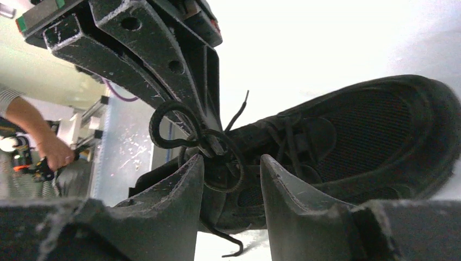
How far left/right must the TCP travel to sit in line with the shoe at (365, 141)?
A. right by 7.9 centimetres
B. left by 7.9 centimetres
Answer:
A. right by 7.9 centimetres
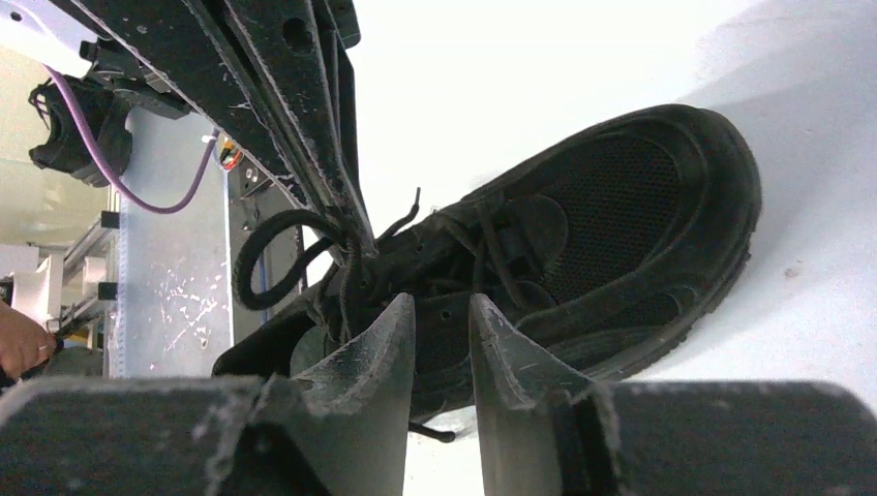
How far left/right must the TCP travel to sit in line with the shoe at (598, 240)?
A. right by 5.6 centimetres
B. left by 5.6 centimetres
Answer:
A. right by 5.6 centimetres
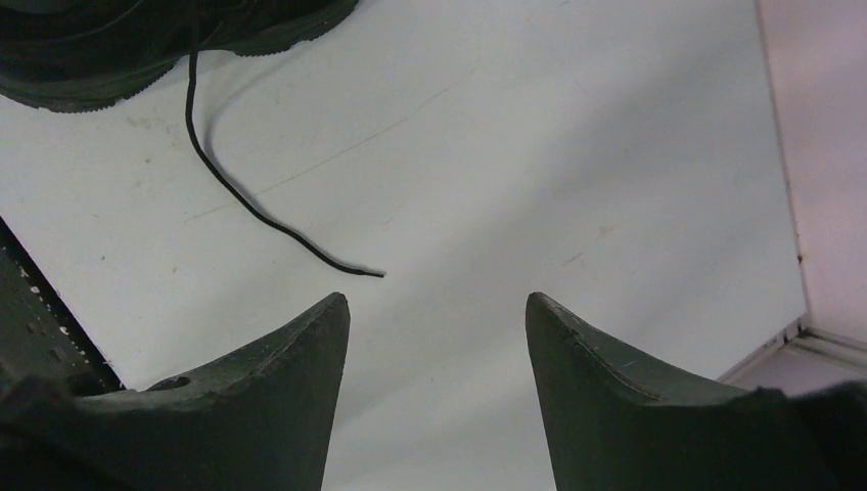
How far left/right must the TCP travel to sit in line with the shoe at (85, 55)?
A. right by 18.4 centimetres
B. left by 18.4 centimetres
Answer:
B. left by 18.4 centimetres
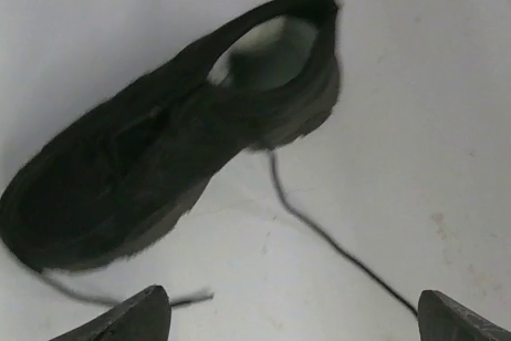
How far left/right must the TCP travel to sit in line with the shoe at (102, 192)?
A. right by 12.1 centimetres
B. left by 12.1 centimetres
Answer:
B. left by 12.1 centimetres
